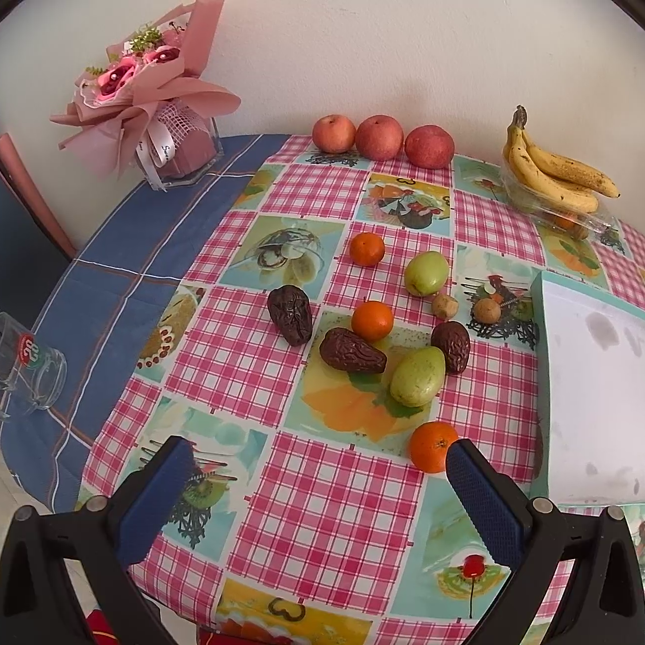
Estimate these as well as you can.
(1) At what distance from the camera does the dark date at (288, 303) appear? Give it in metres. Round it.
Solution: 0.26 m.
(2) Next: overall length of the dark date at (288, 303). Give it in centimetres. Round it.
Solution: 5 cm.
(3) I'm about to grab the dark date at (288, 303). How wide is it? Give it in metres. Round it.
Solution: 0.03 m.
